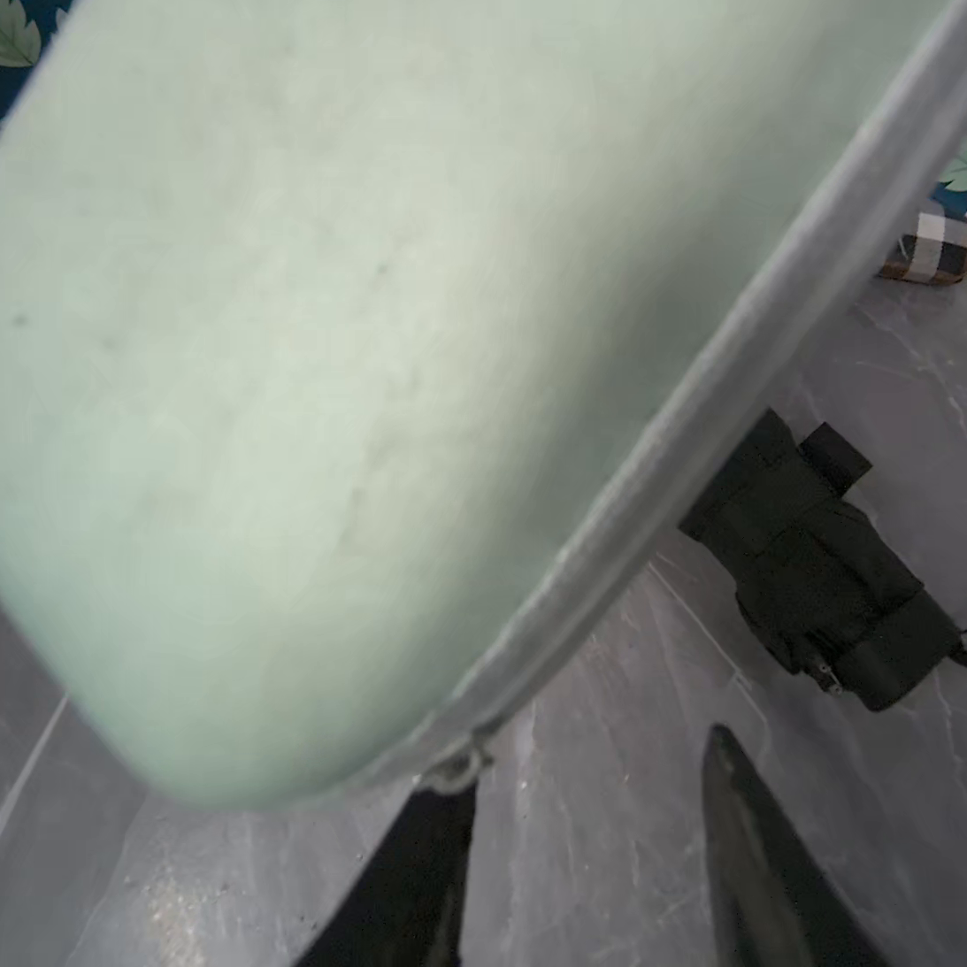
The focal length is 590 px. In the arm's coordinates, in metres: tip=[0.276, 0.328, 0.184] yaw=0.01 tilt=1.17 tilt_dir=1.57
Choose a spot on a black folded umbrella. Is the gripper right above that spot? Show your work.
Black folded umbrella: at (816, 567)
Where the gripper would land: (560, 878)
Offset right in the image ~ 0.105 m
Offset up in the image ~ 0.098 m
Image right, in the arm's axes = (cos(yaw), sin(yaw)) = (cos(0.01), sin(0.01)) = (1.000, 0.010)
Image up, in the arm's axes = (-sin(yaw), cos(yaw)) = (-0.010, 1.000)
Move = offset right * image right + offset up * image up = 0.105 * (1.000, 0.010) + 0.098 * (-0.010, 1.000) = (0.104, 0.099) m
Goal = tip + move = (0.276, 0.328) + (0.104, 0.099) = (0.380, 0.427) m
Length of the move = sqrt(0.104**2 + 0.099**2) = 0.144 m
Lined up (within 0.02 m)? 0.144 >= 0.02, so no
